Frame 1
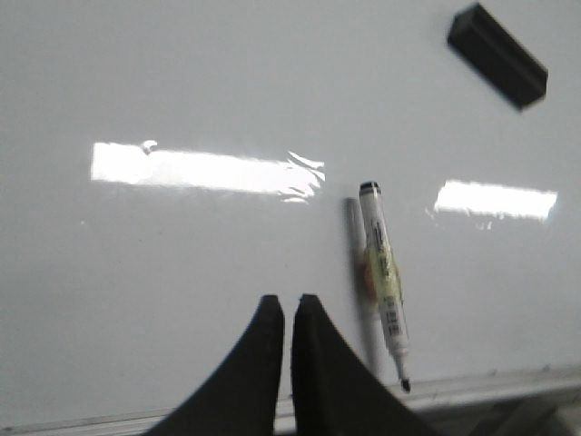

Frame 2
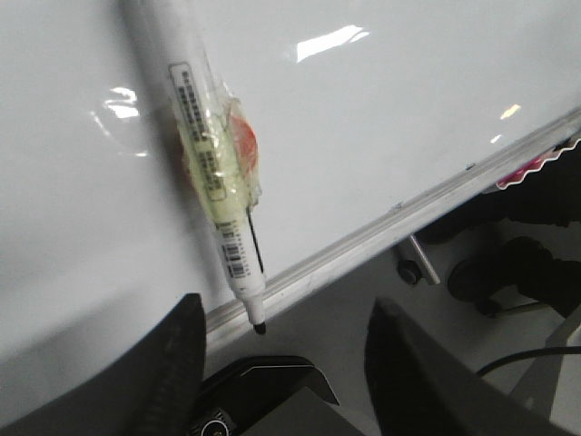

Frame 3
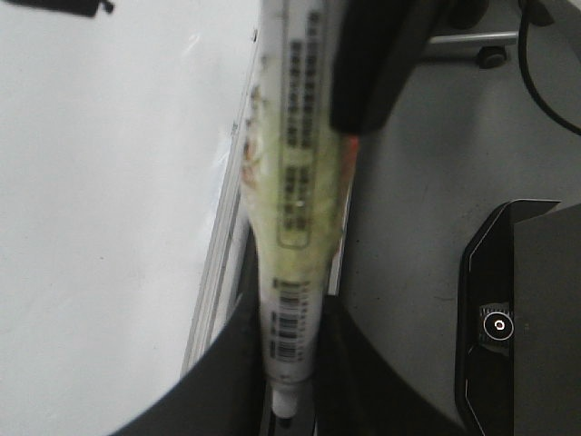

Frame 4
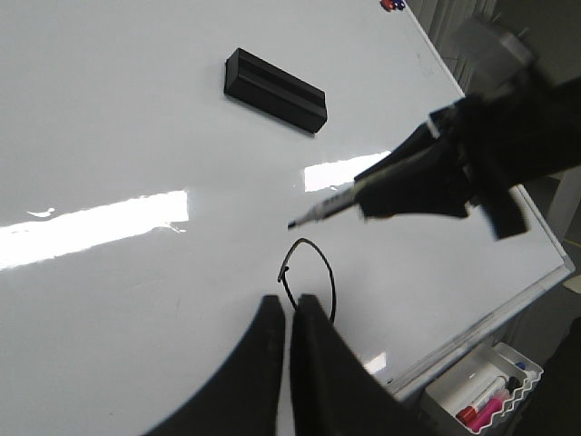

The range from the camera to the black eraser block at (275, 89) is 482 millimetres.
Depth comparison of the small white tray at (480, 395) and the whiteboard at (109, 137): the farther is the small white tray.
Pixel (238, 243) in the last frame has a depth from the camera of 385 millimetres.
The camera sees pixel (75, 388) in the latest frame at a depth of 262 millimetres.
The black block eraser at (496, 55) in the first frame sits 453 millimetres from the camera.
